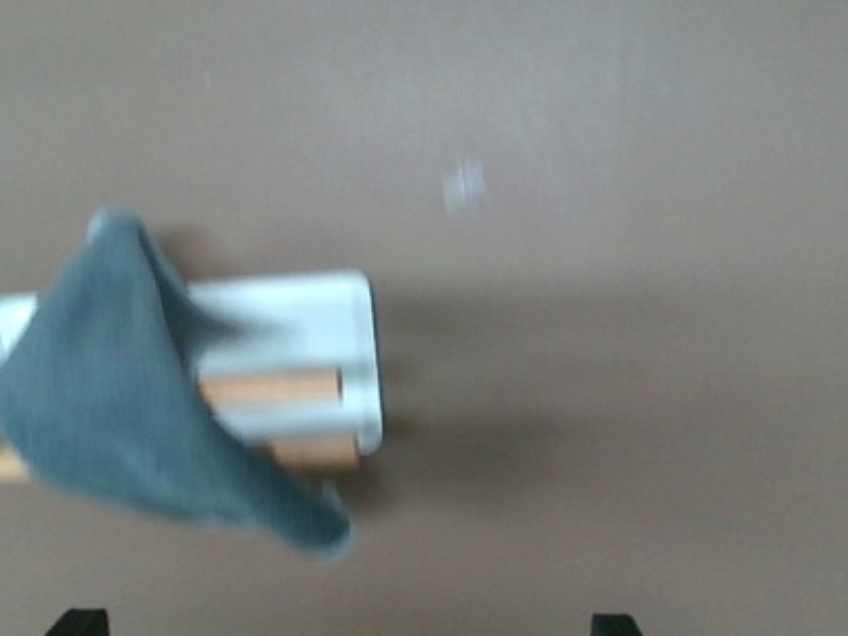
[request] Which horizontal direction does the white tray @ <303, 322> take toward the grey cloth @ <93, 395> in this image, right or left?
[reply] left
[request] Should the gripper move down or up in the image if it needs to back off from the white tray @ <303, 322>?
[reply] down
